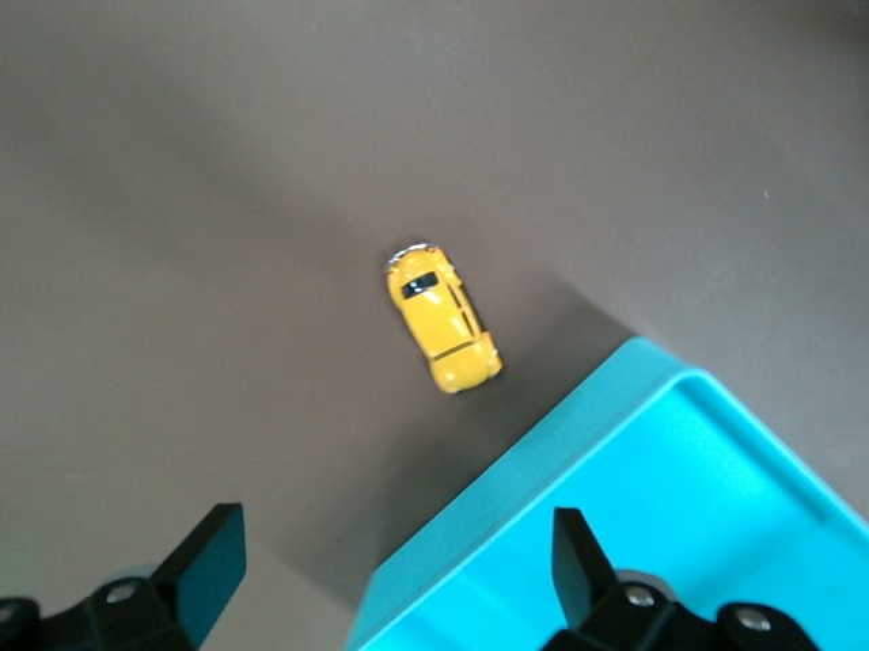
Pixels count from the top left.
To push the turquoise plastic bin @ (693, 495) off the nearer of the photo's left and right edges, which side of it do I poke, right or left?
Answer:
Left.
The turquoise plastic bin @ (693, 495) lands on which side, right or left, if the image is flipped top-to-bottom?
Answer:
Right.
